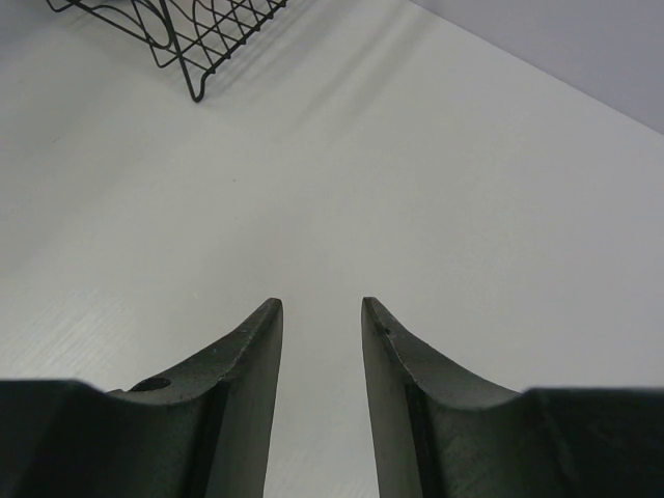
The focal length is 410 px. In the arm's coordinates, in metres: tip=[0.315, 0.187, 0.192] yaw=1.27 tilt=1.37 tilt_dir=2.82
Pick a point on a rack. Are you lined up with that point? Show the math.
Rack: pixel (197, 35)
Spot straight below the gripper: (297, 392)
Gap right in the image ≈ -0.130 m
Gap up in the image ≈ 0.375 m
Image right, in the arm's axes = (cos(yaw), sin(yaw)) = (cos(1.27), sin(1.27)) = (0.296, 0.955)
Image up, in the arm's axes = (-sin(yaw), cos(yaw)) = (-0.955, 0.296)
Move = gap right × image right + gap up × image up = -0.130 × (0.296, 0.955) + 0.375 × (-0.955, 0.296) = (-0.397, -0.013) m
Target = tip + move = (0.315, 0.187) + (-0.397, -0.013) = (-0.082, 0.174) m
Distance to move = √((-0.397)² + (-0.013)²) = 0.397 m
Lined up (within 0.02 m)? 0.397 ≥ 0.02, so no
